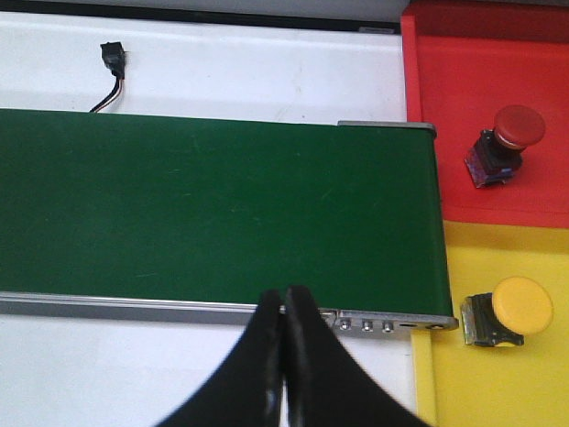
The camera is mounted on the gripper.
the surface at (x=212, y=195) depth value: 33.4cm
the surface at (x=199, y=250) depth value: 31.7cm
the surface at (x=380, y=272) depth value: 31.2cm
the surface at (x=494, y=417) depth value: 33.8cm
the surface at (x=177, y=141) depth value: 35.2cm
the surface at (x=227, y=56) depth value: 48.1cm
